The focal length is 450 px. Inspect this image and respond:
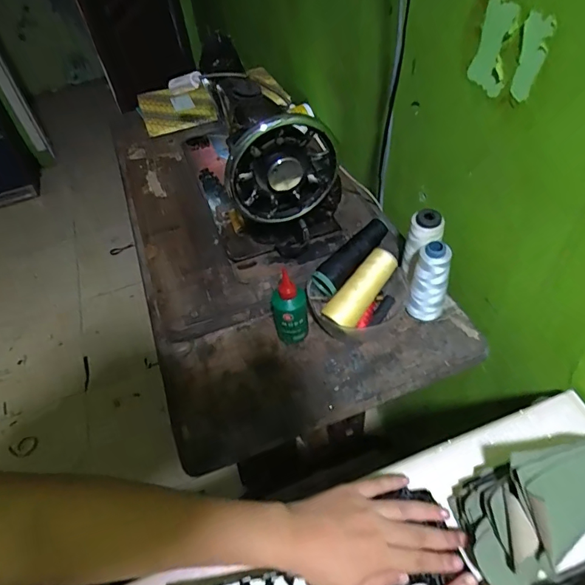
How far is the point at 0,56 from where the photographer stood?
207.0 centimetres

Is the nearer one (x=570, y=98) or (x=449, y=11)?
(x=570, y=98)

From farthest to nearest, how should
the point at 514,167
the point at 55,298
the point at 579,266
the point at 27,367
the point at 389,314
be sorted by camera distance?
the point at 55,298, the point at 27,367, the point at 389,314, the point at 514,167, the point at 579,266

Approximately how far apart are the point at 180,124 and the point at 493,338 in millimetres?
707

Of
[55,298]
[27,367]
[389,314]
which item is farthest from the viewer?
[55,298]

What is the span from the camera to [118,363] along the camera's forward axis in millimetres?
1491

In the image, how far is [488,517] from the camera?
0.378m

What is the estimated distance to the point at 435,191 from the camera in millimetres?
635

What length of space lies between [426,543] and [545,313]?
284mm

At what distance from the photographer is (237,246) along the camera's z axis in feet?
2.170

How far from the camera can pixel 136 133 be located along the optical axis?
3.162 feet

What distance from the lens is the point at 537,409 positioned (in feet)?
1.568

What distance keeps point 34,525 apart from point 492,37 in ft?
1.838

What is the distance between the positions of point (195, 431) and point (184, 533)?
0.566ft

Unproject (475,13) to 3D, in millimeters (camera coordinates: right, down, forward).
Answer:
(184, -281, 448)

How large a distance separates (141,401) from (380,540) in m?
1.101

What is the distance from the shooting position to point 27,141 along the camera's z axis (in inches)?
84.54

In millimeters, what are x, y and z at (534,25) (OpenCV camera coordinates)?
(211, -233, 389)

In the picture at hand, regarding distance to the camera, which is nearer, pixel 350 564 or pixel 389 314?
pixel 350 564

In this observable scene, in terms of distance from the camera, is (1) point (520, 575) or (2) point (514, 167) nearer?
(1) point (520, 575)

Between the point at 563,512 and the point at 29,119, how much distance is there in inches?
97.67

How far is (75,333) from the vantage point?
1.560 m

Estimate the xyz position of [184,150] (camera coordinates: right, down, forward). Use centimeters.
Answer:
(-20.2, -26.4, 83.0)
